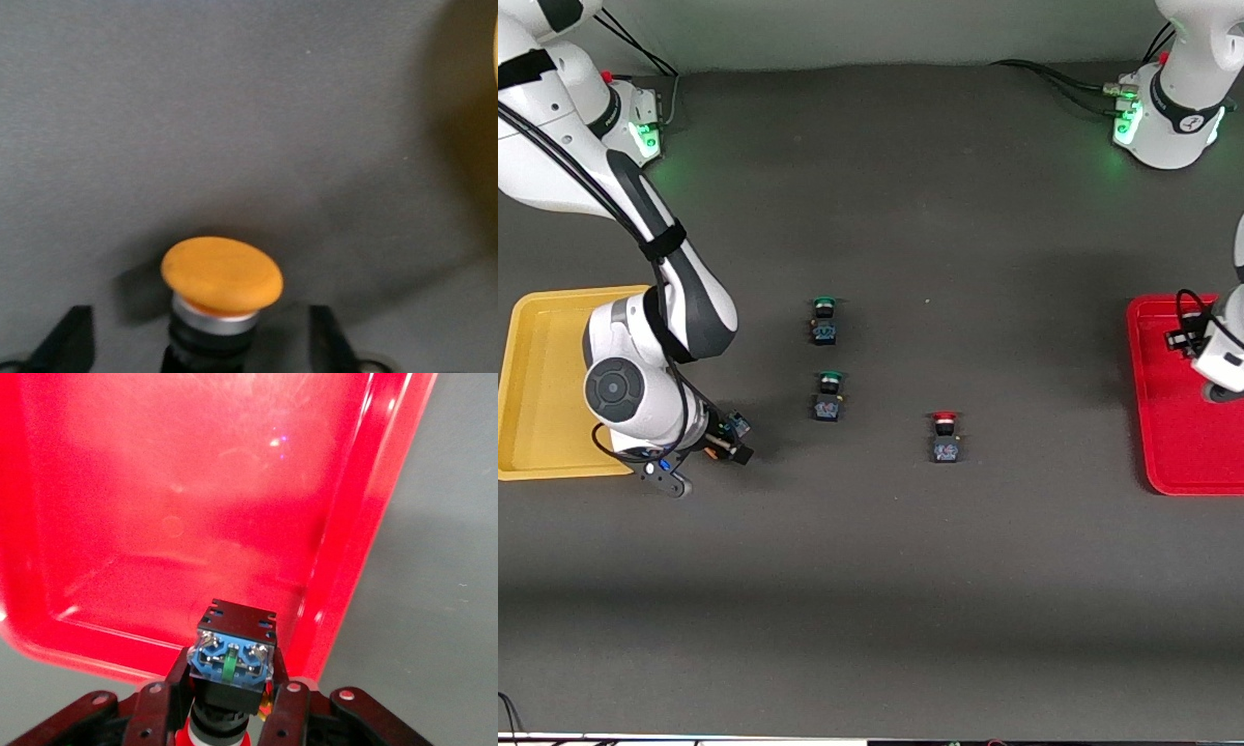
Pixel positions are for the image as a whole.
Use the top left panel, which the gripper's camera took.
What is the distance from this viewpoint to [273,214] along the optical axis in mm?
153

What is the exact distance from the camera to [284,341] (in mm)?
169

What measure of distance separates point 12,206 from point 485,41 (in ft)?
0.556

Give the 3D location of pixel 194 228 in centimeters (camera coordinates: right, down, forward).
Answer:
(-2.0, 1.5, 15.3)

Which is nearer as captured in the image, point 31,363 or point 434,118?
point 31,363

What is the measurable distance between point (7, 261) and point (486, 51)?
182 millimetres

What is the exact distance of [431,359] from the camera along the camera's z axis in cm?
17.5

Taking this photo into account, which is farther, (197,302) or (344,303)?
(344,303)

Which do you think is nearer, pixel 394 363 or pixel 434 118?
pixel 434 118

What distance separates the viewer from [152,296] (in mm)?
160

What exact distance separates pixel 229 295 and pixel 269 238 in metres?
0.032

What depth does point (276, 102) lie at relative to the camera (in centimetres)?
14.2

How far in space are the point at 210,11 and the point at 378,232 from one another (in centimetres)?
9.7

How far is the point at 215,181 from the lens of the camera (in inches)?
5.85

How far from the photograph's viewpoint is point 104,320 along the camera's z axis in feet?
0.533

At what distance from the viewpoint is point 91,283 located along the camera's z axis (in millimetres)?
157

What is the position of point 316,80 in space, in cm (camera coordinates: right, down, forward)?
(2.2, -3.5, 14.0)
